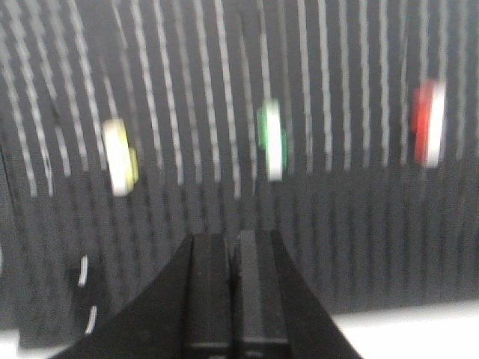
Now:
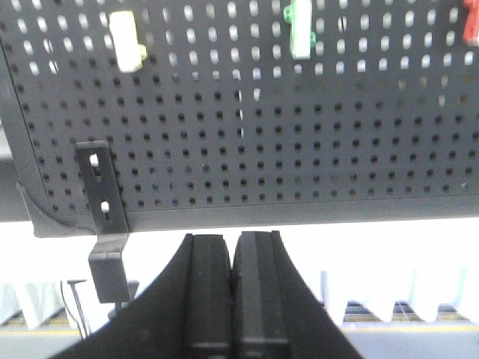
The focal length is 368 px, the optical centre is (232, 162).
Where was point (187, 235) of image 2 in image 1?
on the gripper
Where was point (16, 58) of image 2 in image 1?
[18, 185]
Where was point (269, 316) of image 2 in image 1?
on the gripper
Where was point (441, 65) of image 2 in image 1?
[400, 181]
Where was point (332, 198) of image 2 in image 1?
hidden
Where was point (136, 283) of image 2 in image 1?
out of view
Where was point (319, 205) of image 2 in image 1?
hidden
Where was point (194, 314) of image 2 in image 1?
on the gripper
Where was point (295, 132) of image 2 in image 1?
hidden
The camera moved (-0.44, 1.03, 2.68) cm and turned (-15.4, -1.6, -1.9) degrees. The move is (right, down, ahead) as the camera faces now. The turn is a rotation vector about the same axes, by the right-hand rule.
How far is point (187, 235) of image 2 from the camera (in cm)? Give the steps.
Same point in image 1: it moves with the camera, so can't triangulate
Estimated depth ≈ 10.8 cm
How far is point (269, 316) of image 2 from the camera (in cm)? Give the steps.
Same point in image 1: it moves with the camera, so can't triangulate
Estimated depth ≈ 7.4 cm
